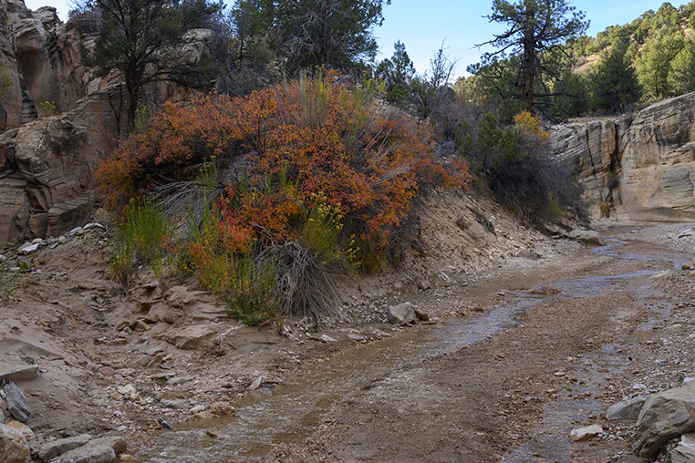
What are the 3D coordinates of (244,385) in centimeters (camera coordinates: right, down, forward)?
(-102, 152, 544)

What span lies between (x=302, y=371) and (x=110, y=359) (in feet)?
6.99

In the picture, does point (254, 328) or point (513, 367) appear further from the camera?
point (254, 328)

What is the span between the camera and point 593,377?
16.7 feet

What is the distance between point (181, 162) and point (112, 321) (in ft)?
11.8

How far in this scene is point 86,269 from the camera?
8859mm

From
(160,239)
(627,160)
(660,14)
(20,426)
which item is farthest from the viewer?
(660,14)

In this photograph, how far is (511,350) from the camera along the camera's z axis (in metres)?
6.19

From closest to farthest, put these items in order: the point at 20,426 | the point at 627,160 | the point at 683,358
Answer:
the point at 20,426 < the point at 683,358 < the point at 627,160

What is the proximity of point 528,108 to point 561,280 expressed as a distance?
11.9m

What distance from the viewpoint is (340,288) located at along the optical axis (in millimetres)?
8173

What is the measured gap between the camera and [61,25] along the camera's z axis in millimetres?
15778

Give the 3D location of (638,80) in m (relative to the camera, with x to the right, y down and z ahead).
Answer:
(18.01, -9.40, 35.09)

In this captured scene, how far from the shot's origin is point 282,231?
25.1 feet

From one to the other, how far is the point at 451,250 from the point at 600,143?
20.2 meters

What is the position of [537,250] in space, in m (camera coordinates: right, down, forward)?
(4.99, 0.48, 14.92)

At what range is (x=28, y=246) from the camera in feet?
32.6

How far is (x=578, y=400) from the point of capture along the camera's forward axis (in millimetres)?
4603

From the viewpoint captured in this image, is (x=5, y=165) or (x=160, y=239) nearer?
(x=160, y=239)

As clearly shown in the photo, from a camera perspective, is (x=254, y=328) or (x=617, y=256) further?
(x=617, y=256)

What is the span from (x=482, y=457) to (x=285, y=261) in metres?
4.24

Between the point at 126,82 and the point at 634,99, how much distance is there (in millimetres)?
28488

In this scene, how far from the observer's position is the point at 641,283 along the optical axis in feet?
30.8
